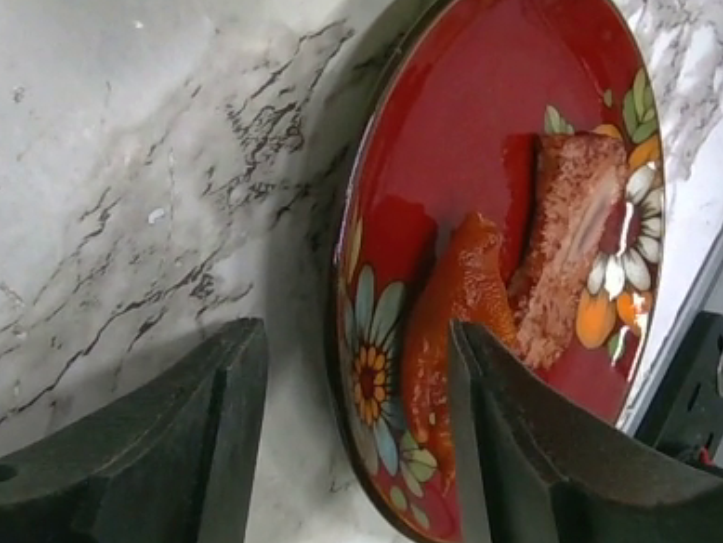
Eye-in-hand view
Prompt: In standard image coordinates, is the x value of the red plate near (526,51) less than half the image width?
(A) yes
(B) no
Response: (B)

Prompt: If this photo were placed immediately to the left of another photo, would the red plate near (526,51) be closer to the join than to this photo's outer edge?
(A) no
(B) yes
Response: (B)

